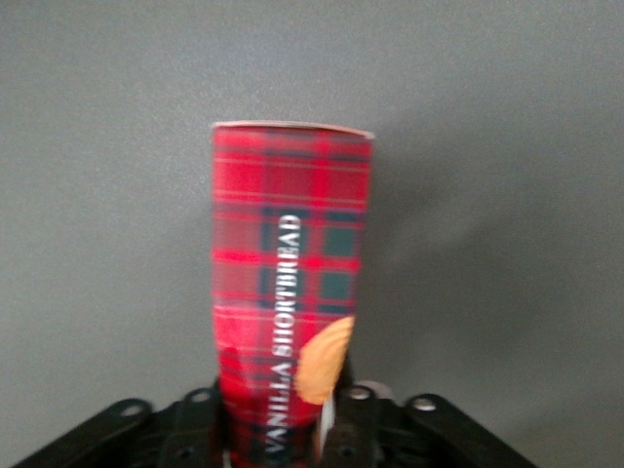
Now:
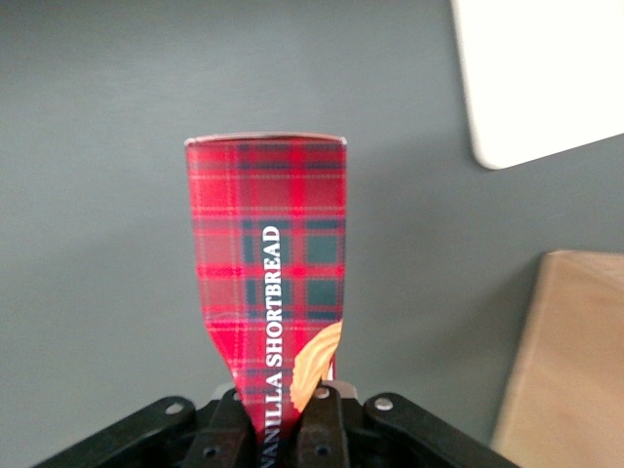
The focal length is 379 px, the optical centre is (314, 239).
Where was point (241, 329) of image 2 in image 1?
moved
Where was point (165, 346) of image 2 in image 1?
out of view
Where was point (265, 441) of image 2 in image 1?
on the gripper
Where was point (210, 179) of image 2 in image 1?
moved
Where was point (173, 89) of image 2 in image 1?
[138, 13]
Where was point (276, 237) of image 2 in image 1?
moved
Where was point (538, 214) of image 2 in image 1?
out of view
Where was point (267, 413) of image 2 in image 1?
moved
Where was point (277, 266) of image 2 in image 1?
moved
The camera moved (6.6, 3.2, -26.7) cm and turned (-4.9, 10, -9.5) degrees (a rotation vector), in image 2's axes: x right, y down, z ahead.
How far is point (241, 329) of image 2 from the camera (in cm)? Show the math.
Match in image 1: it moved, so can't triangulate
Estimated depth ~ 10.0 cm
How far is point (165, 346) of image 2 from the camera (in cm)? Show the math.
Match in image 1: out of view, so can't triangulate
Estimated depth ~ 50.5 cm
